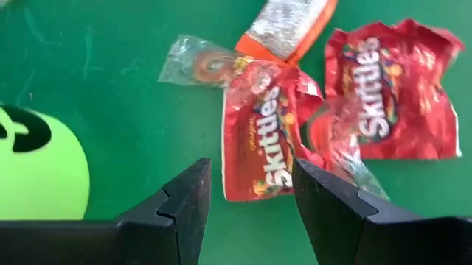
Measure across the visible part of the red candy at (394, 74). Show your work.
True size ≈ 7.4 cm
Edge pixels: (394, 26), (394, 158)
Size in the image = 158 - 26 = 132 px
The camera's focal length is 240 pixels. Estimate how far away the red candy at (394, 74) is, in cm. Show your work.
Distance = focal length * true size / size in the image = 240 * 7.4 / 132 = 13.5 cm
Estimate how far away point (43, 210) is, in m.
0.133
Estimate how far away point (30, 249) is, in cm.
3.5
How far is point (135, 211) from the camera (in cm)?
6.2
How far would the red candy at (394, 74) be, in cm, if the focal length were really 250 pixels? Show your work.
Distance = focal length * true size / size in the image = 250 * 7.4 / 132 = 14.0 cm
